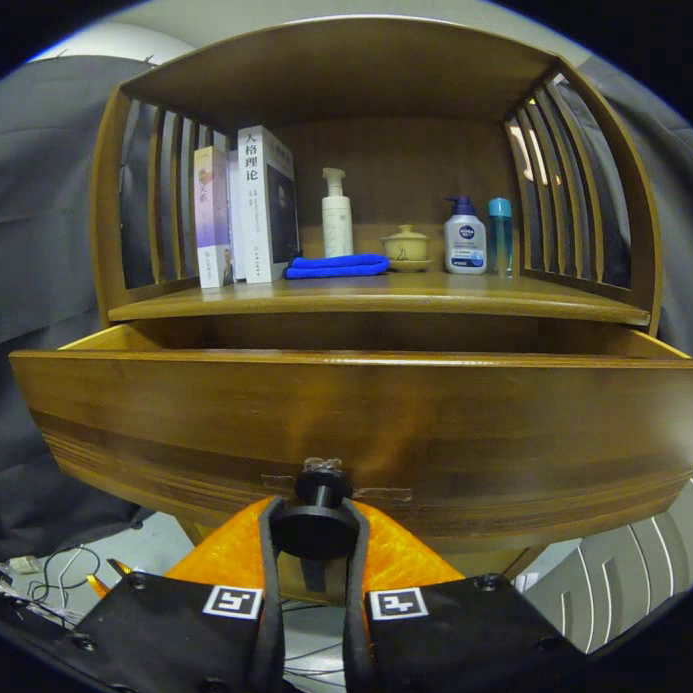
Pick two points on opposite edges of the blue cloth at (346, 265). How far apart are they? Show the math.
True size ≈ 13.3 cm
Opposite edges: (287, 268), (388, 263)
Size in the image = √((388 - 287)² + (268 - 263)²) = 101 px
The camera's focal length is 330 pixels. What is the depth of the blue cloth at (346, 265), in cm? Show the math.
Depth = focal length × true size / size in the image = 330 × 13.3 / 101 = 43.5 cm
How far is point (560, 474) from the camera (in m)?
0.125
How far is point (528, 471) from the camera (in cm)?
12.7
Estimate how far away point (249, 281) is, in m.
0.411
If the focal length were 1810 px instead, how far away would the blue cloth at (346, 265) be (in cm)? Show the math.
Depth = focal length × true size / size in the image = 1810 × 13.3 / 101 = 238.3 cm
